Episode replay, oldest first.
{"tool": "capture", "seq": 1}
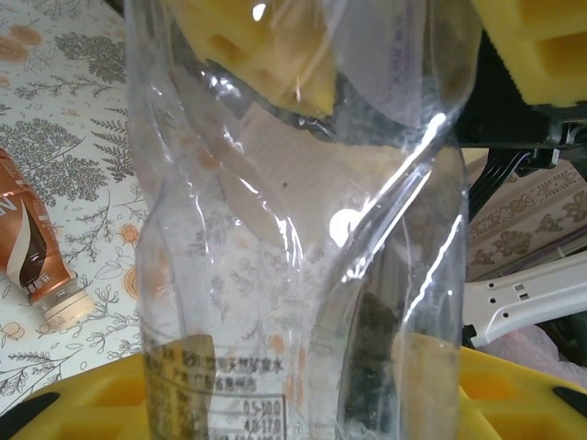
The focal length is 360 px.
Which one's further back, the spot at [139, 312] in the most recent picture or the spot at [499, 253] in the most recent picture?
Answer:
It's the spot at [499, 253] in the most recent picture.
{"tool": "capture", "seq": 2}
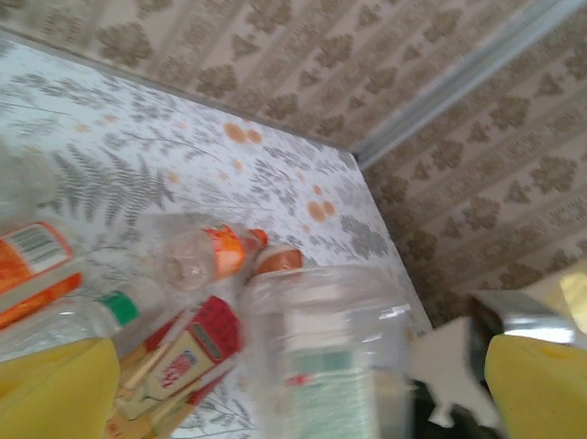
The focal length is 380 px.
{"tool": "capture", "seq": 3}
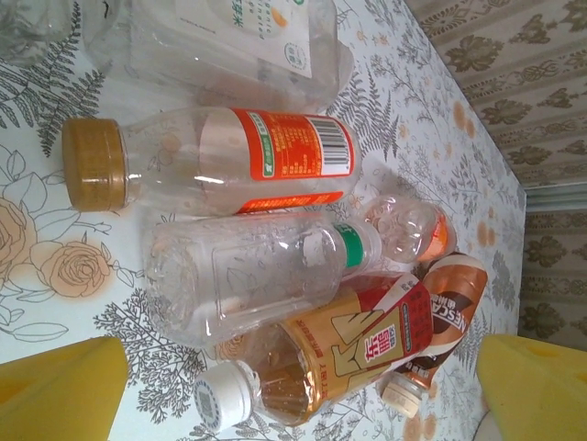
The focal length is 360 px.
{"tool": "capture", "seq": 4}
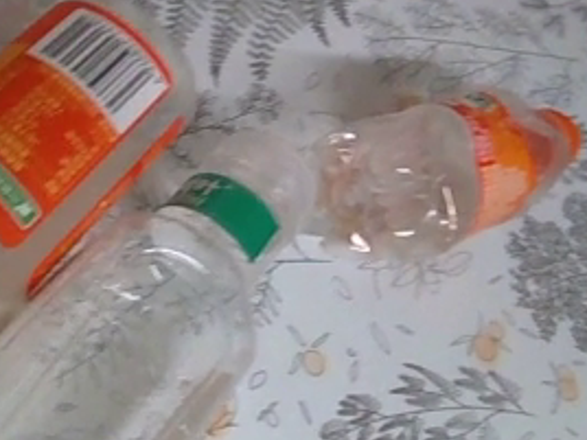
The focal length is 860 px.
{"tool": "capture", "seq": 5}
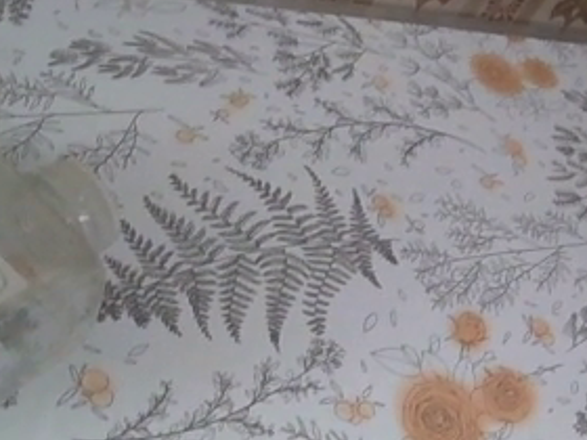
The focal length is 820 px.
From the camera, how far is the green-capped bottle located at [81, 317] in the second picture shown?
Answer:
Around 10.3in.
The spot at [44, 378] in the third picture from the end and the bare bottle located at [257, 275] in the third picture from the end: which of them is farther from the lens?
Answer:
The more distant is the bare bottle located at [257, 275] in the third picture from the end.
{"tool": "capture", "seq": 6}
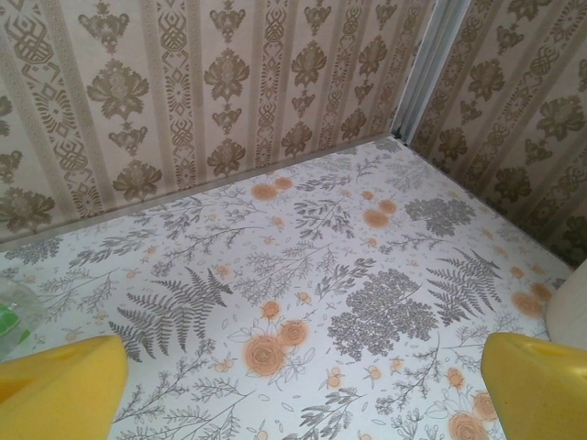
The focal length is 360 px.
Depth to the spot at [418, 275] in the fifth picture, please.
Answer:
Looks like 16.6in.
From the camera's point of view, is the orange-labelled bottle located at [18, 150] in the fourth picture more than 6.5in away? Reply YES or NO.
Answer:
YES
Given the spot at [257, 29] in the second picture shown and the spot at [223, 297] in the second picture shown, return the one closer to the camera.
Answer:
The spot at [223, 297] in the second picture shown is closer to the camera.
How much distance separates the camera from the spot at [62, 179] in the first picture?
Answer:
It's roughly 13.8in from the lens.
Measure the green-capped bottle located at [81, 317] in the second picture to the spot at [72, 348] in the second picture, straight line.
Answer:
Straight line: 8.1in.
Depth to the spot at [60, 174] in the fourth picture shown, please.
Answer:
I'd estimate 8.9in.
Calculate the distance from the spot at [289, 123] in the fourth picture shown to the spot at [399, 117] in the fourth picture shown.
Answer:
Best guess: 2.2in.
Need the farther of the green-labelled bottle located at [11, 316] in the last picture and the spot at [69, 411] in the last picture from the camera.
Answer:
It's the green-labelled bottle located at [11, 316] in the last picture.
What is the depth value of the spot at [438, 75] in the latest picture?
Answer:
Maybe 27.9in.
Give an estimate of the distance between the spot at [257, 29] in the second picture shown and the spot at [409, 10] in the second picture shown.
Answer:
Roughly 9.7in in a straight line.
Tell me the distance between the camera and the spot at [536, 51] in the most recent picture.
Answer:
The camera is 22.1in from the spot at [536, 51] in the most recent picture.
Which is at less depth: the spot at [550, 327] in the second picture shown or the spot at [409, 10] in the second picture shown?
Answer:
I'd say the spot at [550, 327] in the second picture shown.
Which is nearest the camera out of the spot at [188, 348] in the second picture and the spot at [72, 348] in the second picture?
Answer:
The spot at [72, 348] in the second picture.
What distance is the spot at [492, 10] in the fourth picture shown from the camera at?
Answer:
About 18.3in from the camera.
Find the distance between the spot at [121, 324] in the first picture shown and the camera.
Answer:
Around 12.3in.
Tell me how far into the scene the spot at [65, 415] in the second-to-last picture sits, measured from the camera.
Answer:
12.8in, roughly.
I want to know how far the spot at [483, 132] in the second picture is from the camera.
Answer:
It's about 28.4in away.
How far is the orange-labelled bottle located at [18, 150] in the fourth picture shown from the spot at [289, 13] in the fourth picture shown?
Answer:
Best guess: 7.4in.
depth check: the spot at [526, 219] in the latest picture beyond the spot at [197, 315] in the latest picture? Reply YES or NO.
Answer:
YES
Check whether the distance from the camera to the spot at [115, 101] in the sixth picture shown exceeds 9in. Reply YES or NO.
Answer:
YES
